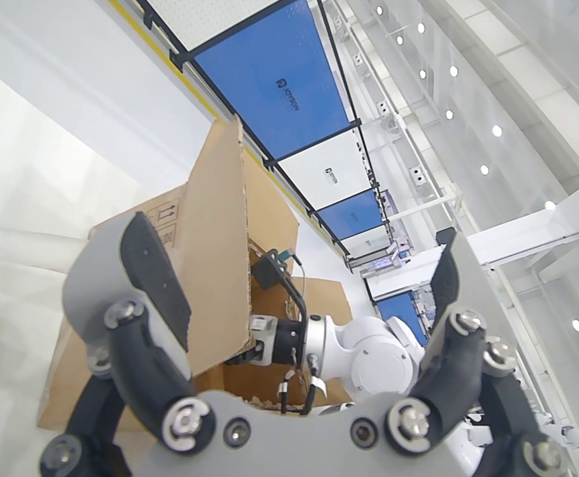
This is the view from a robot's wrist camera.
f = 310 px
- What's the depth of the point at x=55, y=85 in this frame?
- 3.8 feet
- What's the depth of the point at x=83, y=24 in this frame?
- 4.5 feet
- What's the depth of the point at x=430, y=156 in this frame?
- 20.6 feet
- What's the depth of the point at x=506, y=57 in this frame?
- 15.8 feet
